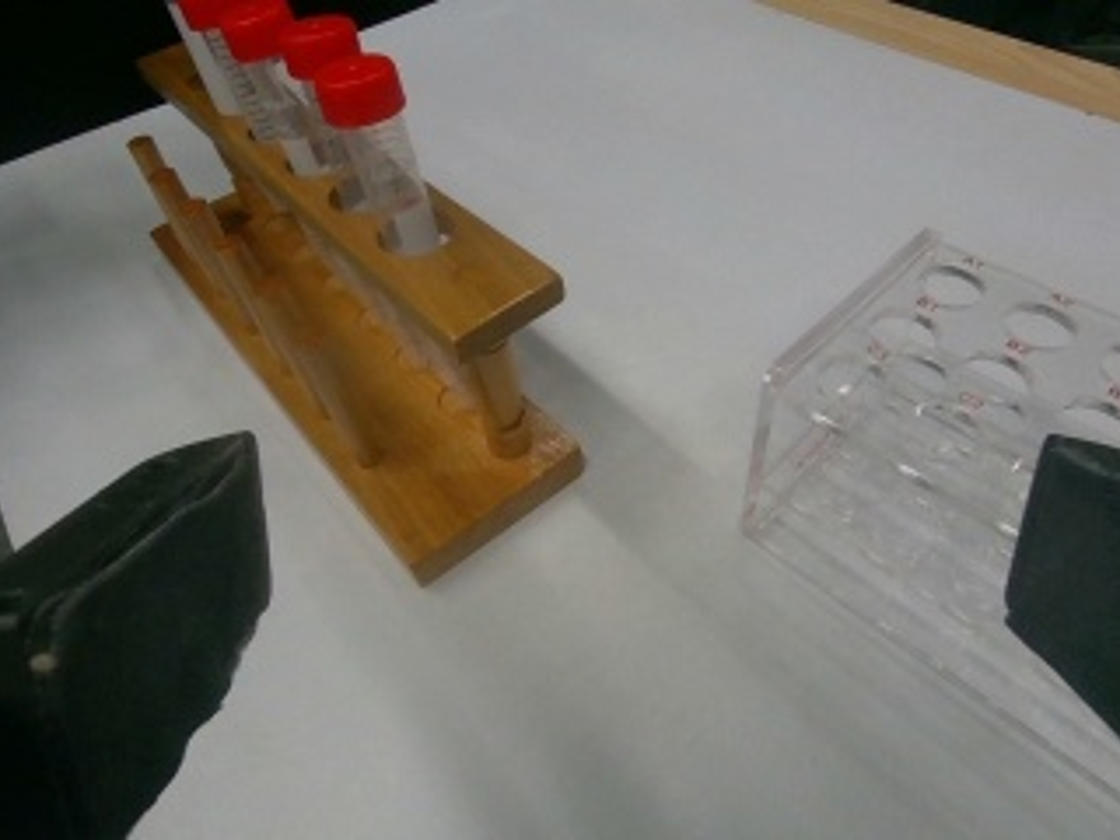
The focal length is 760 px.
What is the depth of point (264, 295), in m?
0.227
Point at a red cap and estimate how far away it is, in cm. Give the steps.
Location: (355, 82)
Endpoints: (319, 102), (396, 80)
Span in the image = sqrt((396 - 319)**2 + (102 - 80)**2) = 80 px
Actual span ~ 1.9 cm
Distance from the camera = focal length * actual span / span in the image = 760 * 1.9 / 80 = 18.1 cm
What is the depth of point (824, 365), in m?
0.191
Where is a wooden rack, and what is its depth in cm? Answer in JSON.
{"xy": [372, 330], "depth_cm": 29.8}
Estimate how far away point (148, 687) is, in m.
0.065
